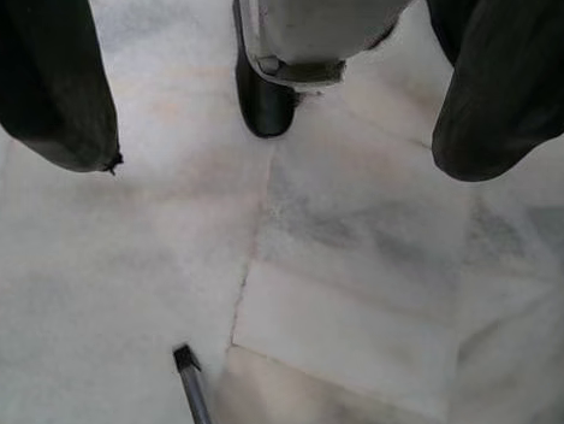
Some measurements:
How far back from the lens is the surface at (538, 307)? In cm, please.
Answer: 63.3 cm
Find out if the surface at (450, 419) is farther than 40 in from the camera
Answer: no
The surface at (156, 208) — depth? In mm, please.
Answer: 576 mm
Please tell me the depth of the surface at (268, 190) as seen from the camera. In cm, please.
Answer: 58.9 cm
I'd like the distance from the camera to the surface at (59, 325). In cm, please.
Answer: 56.9 cm
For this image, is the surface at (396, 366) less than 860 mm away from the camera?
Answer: yes
